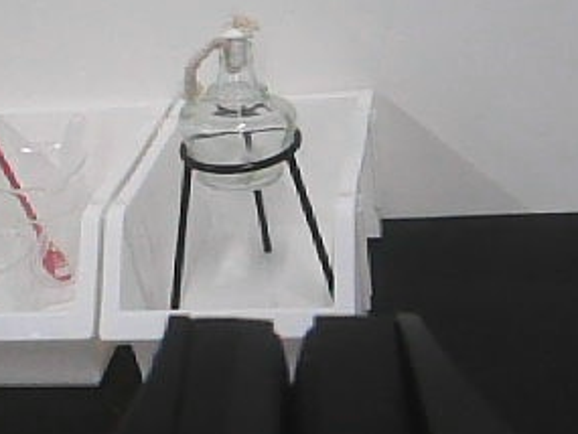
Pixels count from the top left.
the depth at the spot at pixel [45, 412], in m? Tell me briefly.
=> 0.65 meters, roughly.
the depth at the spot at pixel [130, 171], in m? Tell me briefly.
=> 0.68 meters, roughly.
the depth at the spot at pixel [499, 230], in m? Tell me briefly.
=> 0.78 meters, roughly.
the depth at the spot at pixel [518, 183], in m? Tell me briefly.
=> 0.79 meters, roughly.
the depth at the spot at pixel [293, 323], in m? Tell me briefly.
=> 0.60 meters, roughly.
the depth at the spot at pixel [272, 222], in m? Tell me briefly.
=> 0.77 meters, roughly.
